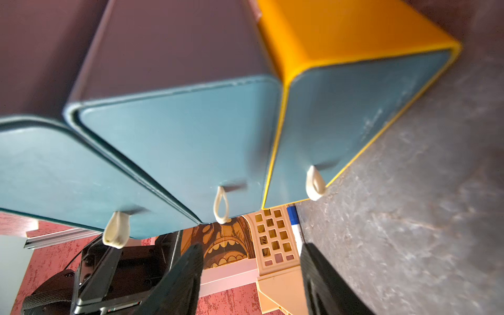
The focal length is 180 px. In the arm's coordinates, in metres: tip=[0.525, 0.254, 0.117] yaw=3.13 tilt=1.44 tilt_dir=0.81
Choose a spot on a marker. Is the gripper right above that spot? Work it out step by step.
Marker: pixel (291, 209)
Spot straight below the gripper: (423, 216)
Offset right in the picture ≈ -0.011 m
Offset up in the picture ≈ -0.242 m, ignoring height (the point only appears above the landing spot because of the viewpoint)
Picture right, in the arm's axes = (cos(yaw), sin(yaw)) = (cos(3.13), sin(3.13)) = (-1.000, 0.012)
Picture up, in the arm's axes = (-sin(yaw), cos(yaw)) = (-0.012, -1.000)
Move = offset right · picture right + offset up · picture up = -0.011 · (-1.000, 0.012) + (-0.242) · (-0.012, -1.000) = (0.014, 0.242) m
Goal = tip + move = (0.525, 0.254) + (0.014, 0.242) = (0.539, 0.496) m
Distance to move = √(0.014² + 0.242²) = 0.242 m
Lined up (within 0.02 m)? 0.242 ≥ 0.02, so no
